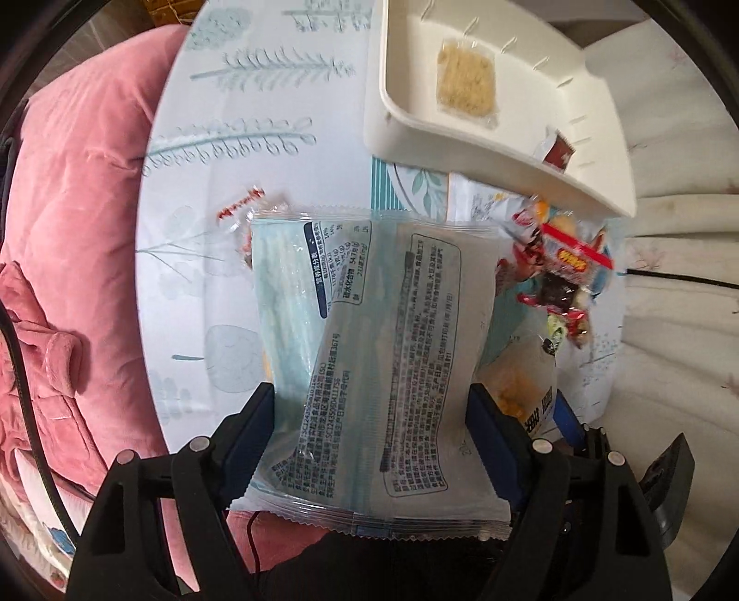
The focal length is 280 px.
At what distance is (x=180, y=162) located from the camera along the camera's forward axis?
0.18 meters

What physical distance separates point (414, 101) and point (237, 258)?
0.21m

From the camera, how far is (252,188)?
0.645 feet

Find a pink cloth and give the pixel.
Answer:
(69, 231)

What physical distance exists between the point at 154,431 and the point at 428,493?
0.48 meters

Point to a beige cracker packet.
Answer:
(467, 83)

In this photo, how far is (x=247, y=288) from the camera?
0.682 feet

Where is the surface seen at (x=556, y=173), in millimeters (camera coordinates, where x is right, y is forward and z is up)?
(146, 165, 108)

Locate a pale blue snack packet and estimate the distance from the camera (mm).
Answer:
(374, 352), 91 mm

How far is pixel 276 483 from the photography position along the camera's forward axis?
84mm

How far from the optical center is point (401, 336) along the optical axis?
0.306ft

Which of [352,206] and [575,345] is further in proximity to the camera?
[575,345]

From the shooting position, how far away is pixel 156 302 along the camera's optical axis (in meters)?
0.19

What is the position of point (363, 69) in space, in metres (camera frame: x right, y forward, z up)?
(-0.004, 0.198, 0.233)

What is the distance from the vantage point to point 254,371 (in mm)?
217

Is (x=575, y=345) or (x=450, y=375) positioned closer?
(x=450, y=375)

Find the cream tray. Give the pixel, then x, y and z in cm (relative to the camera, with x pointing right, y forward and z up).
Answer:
[596, 185], at (29.0, 24.6, 16.2)

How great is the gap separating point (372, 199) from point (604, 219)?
0.29m

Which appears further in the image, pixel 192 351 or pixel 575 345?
pixel 575 345

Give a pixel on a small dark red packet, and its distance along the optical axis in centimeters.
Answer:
(559,153), 24.4 centimeters

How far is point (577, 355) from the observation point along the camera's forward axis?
12.39 inches

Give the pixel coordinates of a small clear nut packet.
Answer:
(240, 217)

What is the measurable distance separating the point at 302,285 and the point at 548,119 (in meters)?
0.39
